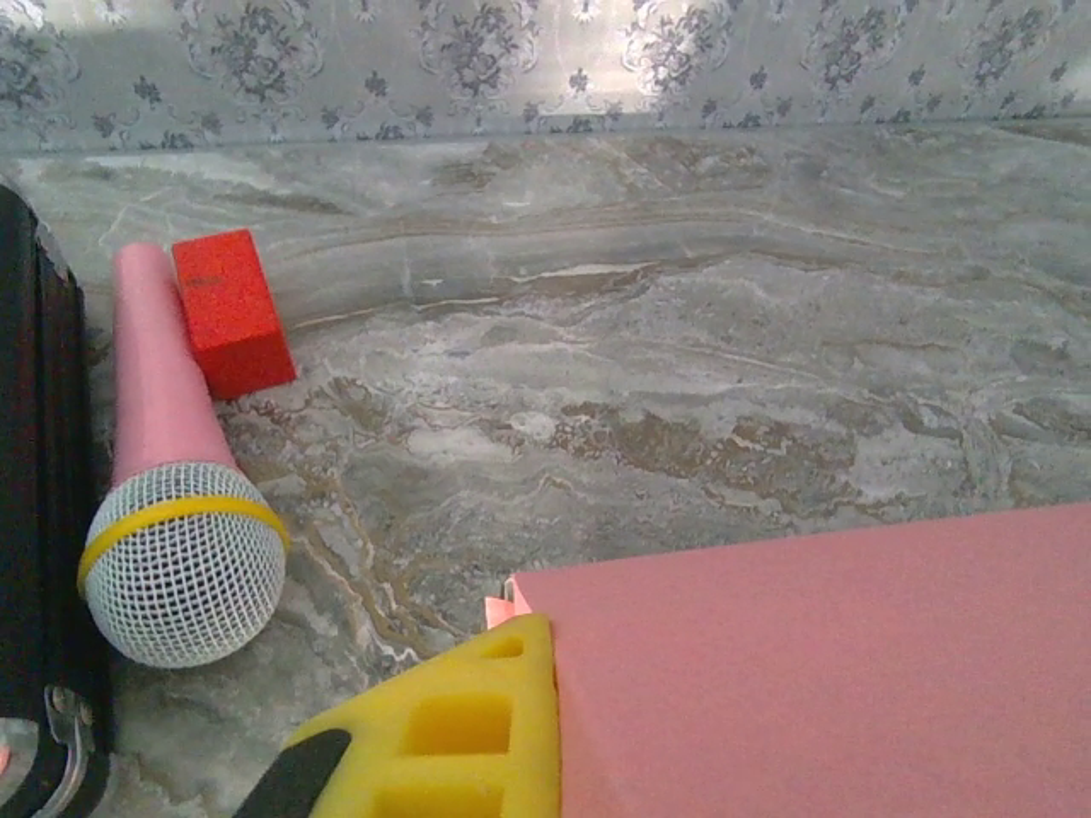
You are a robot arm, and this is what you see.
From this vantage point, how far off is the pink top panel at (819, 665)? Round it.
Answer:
7cm from the camera.
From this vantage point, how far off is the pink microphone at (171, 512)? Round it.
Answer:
17cm from the camera.
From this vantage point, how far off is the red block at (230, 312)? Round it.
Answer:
24cm from the camera.
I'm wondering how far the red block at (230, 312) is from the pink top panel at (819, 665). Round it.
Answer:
Straight line: 23cm.
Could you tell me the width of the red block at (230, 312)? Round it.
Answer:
3cm
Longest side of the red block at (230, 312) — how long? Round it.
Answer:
I'd guess 7cm.
